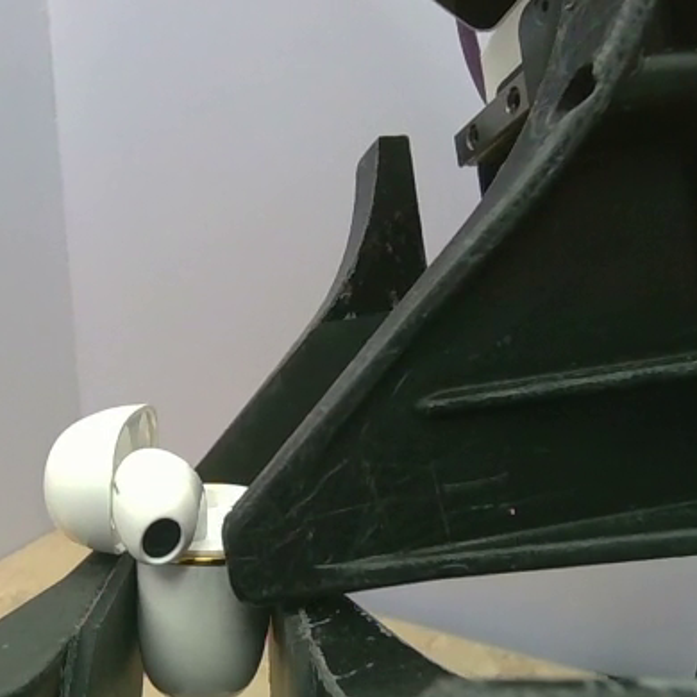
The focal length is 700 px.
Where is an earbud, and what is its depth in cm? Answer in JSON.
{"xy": [158, 492], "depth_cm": 10.3}
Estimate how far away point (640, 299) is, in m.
0.09
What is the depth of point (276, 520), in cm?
9.5
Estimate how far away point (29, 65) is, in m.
0.76
